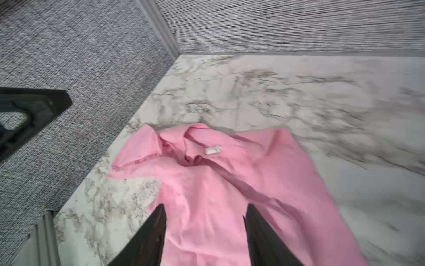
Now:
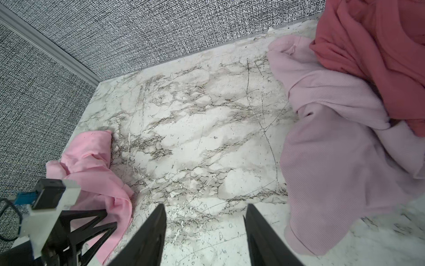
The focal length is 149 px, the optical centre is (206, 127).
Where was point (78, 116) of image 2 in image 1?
[150, 84]
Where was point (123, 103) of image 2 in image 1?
[208, 91]
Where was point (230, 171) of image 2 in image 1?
out of view
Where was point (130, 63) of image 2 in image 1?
[224, 42]
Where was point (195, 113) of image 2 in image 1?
[340, 157]
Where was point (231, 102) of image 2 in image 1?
out of view
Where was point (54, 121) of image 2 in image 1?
[130, 83]
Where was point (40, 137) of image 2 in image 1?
[115, 97]
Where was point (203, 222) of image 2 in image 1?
out of view
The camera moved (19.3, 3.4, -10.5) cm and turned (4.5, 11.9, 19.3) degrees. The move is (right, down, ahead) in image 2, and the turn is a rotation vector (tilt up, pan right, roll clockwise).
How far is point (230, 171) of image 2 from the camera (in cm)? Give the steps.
Match in image 1: out of view, so can't triangulate
Depth ≈ 28.0 cm
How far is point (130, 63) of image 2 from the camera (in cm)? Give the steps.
Match in image 1: (224, 42)
Lens distortion: small, but non-square pixels can throw off triangulation
Depth ≈ 60.6 cm
